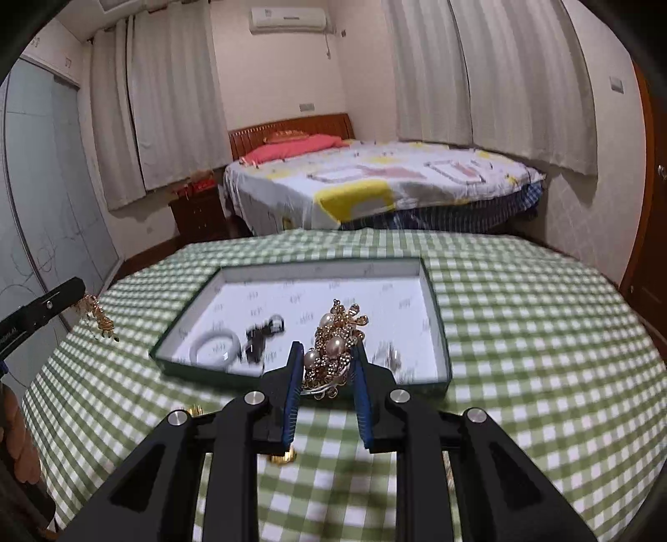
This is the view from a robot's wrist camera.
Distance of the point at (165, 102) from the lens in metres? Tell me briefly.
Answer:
The depth is 1.6 metres.
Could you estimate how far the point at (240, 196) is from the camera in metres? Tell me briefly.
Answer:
1.6 metres from the camera.
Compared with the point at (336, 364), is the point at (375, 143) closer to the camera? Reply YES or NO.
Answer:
NO
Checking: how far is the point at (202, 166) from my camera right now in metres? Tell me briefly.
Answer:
Estimated at 2.1 metres.
